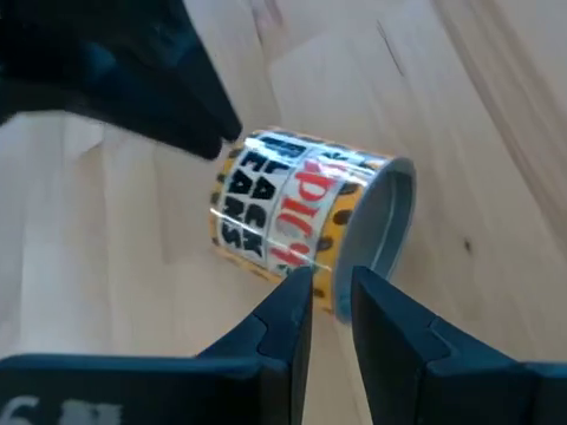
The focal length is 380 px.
**Tell me how to nudge the arm so it's aiming right at the can. I need it in centimeters.**
left: 0.4cm, up: 1.8cm

**How far in front of the tool tip does the can sit along the tool axis, ignoring sideways offset (centimeters)?**
2.2cm

